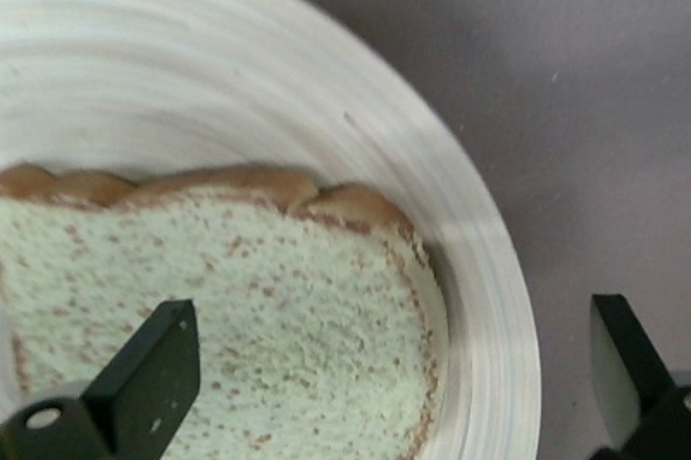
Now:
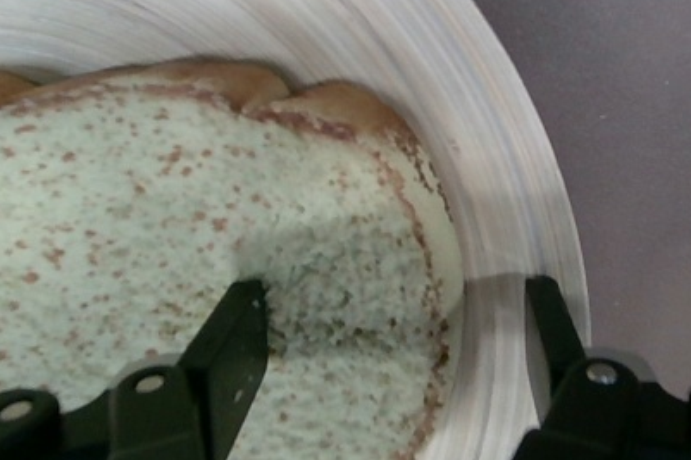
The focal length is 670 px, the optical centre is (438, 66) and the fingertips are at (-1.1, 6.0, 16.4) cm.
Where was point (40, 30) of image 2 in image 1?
[134, 143]
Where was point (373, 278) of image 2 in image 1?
[381, 330]
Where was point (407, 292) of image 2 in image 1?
[407, 339]
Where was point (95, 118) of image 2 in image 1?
[178, 216]
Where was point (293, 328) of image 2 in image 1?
[323, 367]
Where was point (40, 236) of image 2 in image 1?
[136, 299]
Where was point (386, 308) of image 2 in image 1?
[392, 352]
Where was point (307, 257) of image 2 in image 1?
[333, 315]
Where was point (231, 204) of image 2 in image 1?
[278, 277]
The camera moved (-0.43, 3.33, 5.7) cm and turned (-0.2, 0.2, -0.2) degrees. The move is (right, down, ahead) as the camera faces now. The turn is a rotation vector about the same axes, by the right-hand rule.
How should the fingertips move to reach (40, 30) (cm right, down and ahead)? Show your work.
Match in image 1: (134, 143)
Lens distortion: small
Corrected for the turn = (134, 143) rotated by (0.2, -0.2, 0.2) degrees = (131, 140)
Shift in y = 140 - 30 = 110 px
Pixels from centre = 140 - 66 = 74 px
Depth = (focal length * move down - pixels from centre * move ahead) / shift = (670 * 3.33 - 74 * 5.7) / 110 = (2231.1 - 421.8) / 110 = 1809.3 / 110 = 16.4 cm
Right of the camera = (x - centre x) * depth / focal length = (40 - 438) * 16.4 / 670 = -9.7 cm
Down from the camera = (y - centre y) * depth / focal length = (30 - 66) * 16.4 / 670 = -0.9 cm
Offset = (right, down, depth) - fingertips = (-9.7, -0.9, 16.4) - (-1.1, 6.0, 16.4) = (-8.6, -6.9, 0.0) cm
Between the fingers? no
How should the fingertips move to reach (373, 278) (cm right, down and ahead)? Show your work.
Match in image 1: (381, 330)
Lens distortion: small
Corrected for the turn = (381, 330) rotated by (0.2, -0.2, 0.2) degrees = (378, 327)
Shift in y = 327 - 278 = 49 px
Pixels from centre = 327 - 66 = 261 px
Depth = (focal length * move down - pixels from centre * move ahead) / shift = (670 * 3.33 - 261 * 5.7) / 49 = (2231.1 - 1487.7) / 49 = 743.4 / 49 = 15.2 cm
Right of the camera = (x - centre x) * depth / focal length = (373 - 438) * 15.2 / 670 = -1.5 cm
Down from the camera = (y - centre y) * depth / focal length = (278 - 66) * 15.2 / 670 = 4.8 cm
Offset = (right, down, depth) - fingertips = (-1.5, 4.8, 15.2) - (-1.1, 6.0, 16.4) = (-0.4, -1.2, -1.2) cm
Between the fingers? maybe
